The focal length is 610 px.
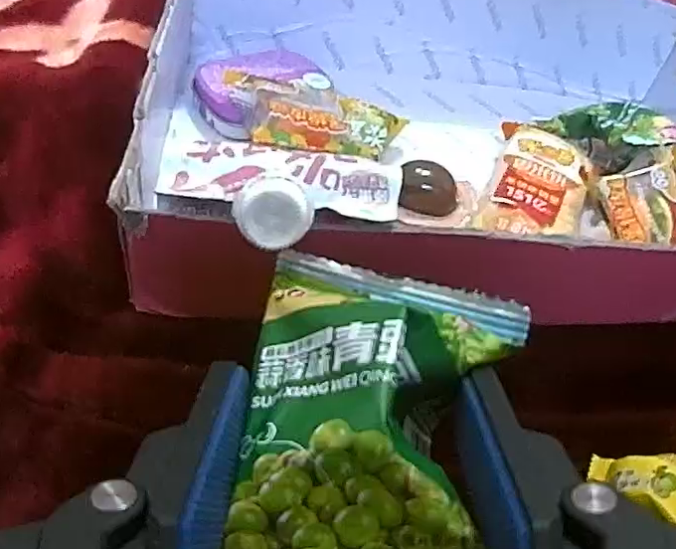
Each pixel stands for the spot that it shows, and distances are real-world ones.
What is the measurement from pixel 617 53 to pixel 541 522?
0.307m

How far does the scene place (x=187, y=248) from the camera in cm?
16.4

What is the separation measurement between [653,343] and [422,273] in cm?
11.2

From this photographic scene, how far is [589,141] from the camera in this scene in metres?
0.266

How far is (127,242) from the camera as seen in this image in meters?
0.163

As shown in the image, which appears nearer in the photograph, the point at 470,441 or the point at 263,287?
the point at 470,441

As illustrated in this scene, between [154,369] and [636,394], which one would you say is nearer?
[154,369]

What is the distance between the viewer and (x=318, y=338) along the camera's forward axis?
0.116 m

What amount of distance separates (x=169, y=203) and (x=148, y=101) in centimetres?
4.8

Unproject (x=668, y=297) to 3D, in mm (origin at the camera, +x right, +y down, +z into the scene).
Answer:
(124, 11, 205)

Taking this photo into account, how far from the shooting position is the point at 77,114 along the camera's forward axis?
0.763 ft

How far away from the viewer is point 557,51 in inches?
12.01

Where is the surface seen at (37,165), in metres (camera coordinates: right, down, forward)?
(-0.117, -0.040, 0.214)

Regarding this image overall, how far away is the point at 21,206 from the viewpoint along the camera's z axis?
20.3 cm

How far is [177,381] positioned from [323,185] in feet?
0.235

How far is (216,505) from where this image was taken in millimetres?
92

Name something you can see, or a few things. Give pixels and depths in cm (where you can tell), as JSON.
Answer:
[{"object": "white-capped pouch", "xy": [273, 221], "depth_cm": 13.3}, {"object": "green pea packet", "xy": [343, 440], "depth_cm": 10.1}, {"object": "pink box", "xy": [474, 276]}]

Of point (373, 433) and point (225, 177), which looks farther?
point (225, 177)
